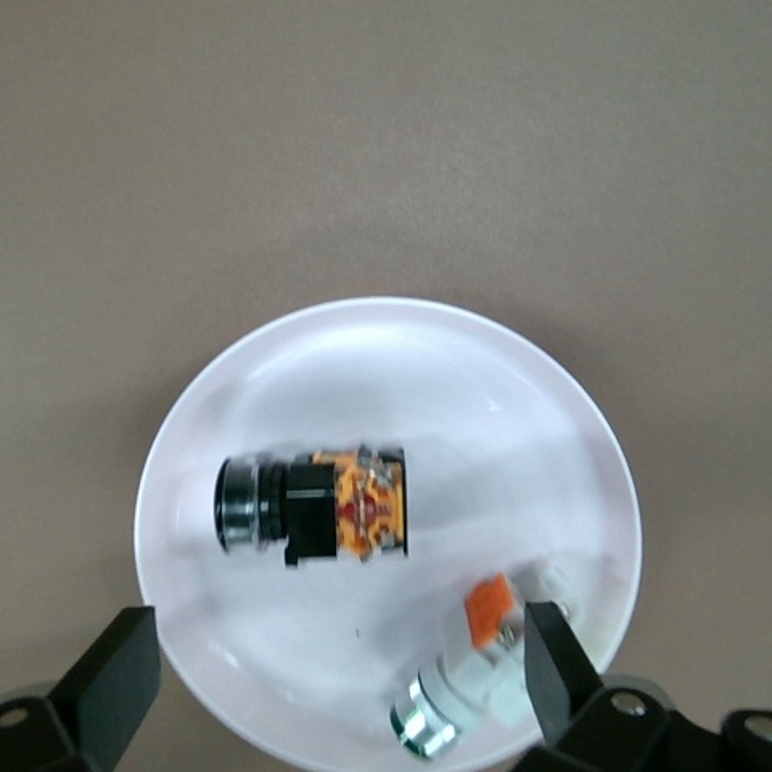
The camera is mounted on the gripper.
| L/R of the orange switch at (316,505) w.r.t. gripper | left |
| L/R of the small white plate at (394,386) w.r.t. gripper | right |
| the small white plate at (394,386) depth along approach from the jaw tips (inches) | 2.9 |
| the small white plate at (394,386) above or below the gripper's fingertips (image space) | above |
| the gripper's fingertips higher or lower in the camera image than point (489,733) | higher |
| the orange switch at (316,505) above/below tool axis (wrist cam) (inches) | up 0.5 |
